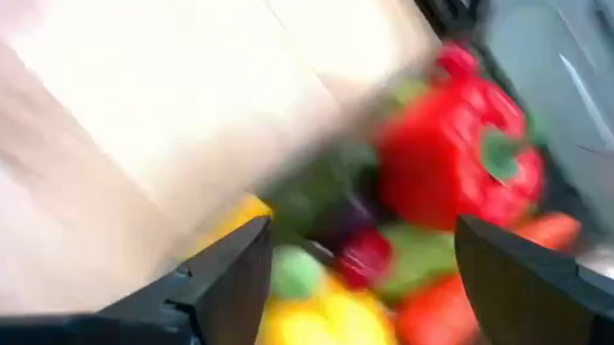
Which one is closer up, the spot at pixel (364, 33) or the spot at pixel (485, 246)? the spot at pixel (485, 246)
closest to cam between the spot at pixel (71, 89) and the spot at pixel (433, 216)? the spot at pixel (433, 216)
I'd like the distance from the camera to the spot at pixel (104, 275). 0.250 m
What's the distance to the spot at pixel (484, 241) from the camera position? 0.089 m
Estimate how far from the lens the spot at pixel (238, 209) is. 0.270 m
